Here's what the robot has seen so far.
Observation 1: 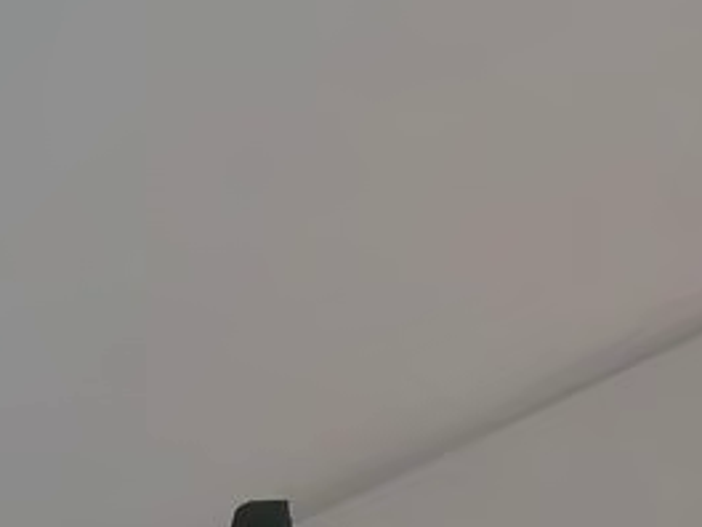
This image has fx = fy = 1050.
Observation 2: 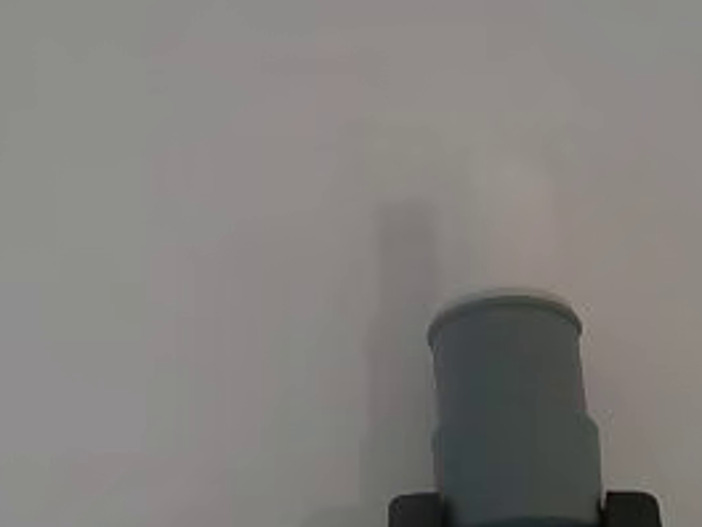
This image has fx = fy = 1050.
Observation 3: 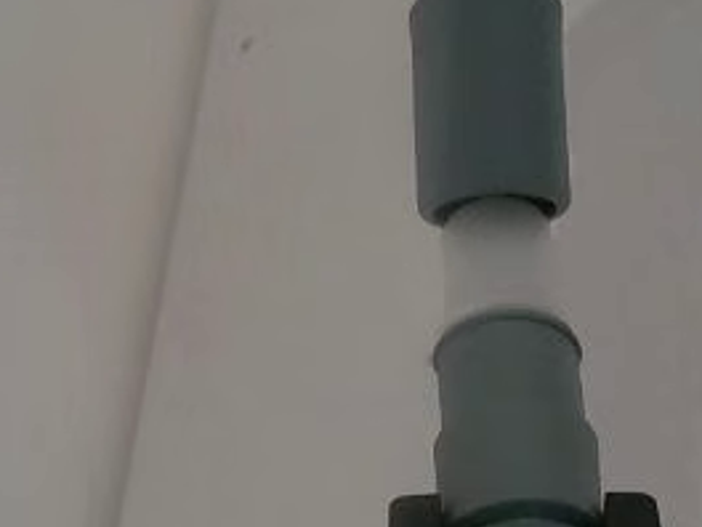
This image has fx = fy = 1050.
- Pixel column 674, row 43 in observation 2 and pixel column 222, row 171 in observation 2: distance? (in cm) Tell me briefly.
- approx 9.2 centimeters
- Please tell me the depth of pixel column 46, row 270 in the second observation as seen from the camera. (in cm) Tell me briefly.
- About 20.5 centimeters.
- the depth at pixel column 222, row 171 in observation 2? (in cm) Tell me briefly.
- About 21.3 centimeters.
